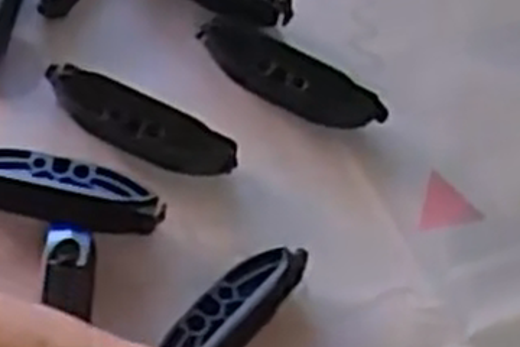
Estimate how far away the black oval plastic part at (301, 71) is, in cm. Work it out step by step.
Edge pixels: (199, 29), (384, 122)
Actual size ≈ 8.5 cm
Apparent size = √((384 - 199)² + (122 - 29)²) = 207 px
Focal length ≈ 1080 px
Depth = focal length · actual size / apparent size = 1080 · 8.5 / 207 = 44.3 cm
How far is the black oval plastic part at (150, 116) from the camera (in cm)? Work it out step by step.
Edge pixels: (44, 76), (237, 165)
Actual size ≈ 8.3 cm
Apparent size = √((237 - 44)² + (165 - 76)²) = 213 px
Depth = focal length · actual size / apparent size = 1080 · 8.3 / 213 = 42.1 cm
